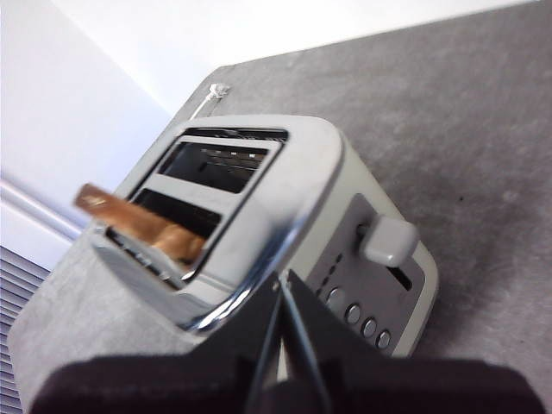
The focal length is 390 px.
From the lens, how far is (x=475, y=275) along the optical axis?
31.0 centimetres

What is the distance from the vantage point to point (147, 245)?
0.25 meters

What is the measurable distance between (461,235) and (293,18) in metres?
0.56

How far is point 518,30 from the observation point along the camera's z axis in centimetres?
43.8

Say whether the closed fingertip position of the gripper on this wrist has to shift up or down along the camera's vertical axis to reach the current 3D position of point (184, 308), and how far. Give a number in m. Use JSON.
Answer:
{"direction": "down", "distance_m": 0.025}

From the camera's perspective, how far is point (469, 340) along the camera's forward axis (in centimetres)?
28.5

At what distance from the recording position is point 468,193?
14.02 inches

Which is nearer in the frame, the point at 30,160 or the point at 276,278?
the point at 276,278

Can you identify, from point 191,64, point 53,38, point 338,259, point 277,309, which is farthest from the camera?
point 53,38

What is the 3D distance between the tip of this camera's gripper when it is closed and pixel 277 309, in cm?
1.9

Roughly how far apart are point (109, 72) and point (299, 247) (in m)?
1.38

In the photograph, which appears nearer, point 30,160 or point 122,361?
point 122,361

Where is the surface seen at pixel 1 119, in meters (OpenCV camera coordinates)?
(-0.847, -0.260, 1.171)

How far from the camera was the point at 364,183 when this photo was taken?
23.1cm

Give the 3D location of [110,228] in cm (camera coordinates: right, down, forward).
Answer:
(-14.7, 1.9, 33.3)

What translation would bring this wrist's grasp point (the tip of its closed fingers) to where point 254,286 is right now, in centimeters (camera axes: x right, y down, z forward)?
(-1.5, 1.0, 6.7)

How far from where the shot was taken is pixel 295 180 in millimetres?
214

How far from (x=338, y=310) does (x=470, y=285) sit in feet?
0.46

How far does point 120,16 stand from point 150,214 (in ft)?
3.45

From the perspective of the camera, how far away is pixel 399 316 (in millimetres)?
266

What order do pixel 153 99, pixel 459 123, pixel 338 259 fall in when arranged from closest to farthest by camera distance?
pixel 338 259 < pixel 459 123 < pixel 153 99

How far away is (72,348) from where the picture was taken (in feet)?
2.03

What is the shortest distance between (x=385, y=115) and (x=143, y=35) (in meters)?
0.89

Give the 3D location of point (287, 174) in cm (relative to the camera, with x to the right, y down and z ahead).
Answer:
(0.3, -1.8, 22.1)

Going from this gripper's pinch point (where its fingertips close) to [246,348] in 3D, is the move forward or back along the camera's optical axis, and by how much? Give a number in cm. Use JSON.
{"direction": "back", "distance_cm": 4.2}

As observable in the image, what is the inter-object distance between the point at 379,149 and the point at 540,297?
238 mm
